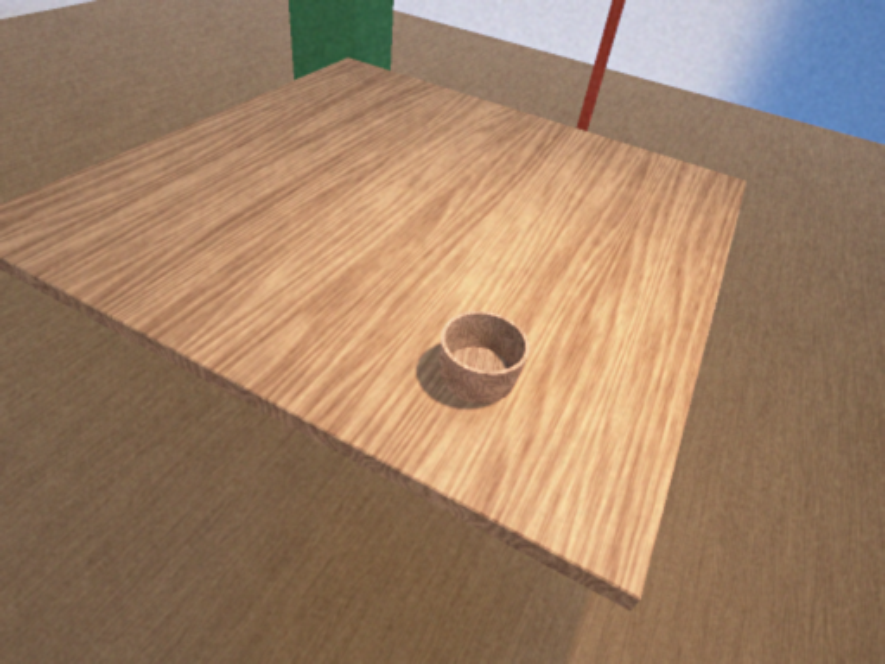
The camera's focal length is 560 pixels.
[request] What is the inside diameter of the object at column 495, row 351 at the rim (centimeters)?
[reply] approx. 9.4 cm
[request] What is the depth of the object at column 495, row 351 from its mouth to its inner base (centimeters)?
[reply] approx. 5.2 cm
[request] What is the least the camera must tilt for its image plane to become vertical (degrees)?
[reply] approx. 43 deg
